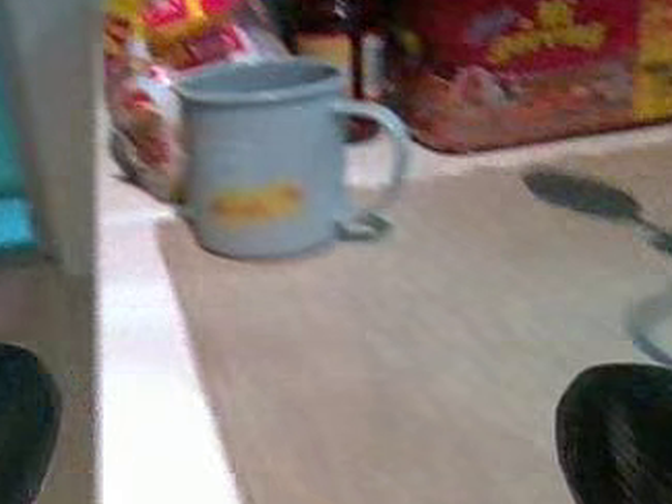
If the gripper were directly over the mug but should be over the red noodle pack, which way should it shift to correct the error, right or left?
right
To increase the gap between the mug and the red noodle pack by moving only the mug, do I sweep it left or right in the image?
left
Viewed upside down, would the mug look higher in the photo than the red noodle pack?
yes
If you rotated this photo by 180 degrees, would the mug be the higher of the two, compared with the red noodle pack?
yes
